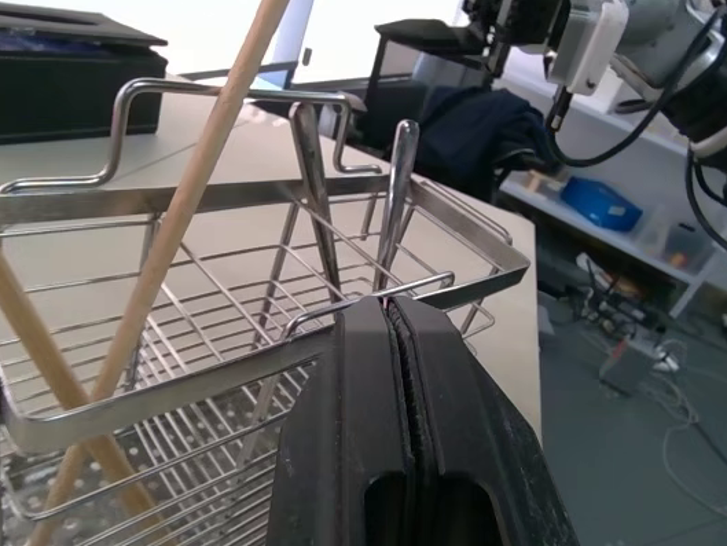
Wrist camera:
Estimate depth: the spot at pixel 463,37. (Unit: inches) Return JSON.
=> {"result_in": 13.4}
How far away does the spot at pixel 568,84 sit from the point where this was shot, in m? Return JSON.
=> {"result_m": 0.298}
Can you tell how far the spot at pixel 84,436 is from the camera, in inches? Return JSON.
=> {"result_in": 4.4}
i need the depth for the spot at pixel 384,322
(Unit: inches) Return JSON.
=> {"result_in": 3.3}
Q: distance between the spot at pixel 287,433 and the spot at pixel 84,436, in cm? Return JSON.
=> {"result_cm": 6.7}
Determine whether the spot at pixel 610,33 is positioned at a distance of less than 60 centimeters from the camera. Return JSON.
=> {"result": true}
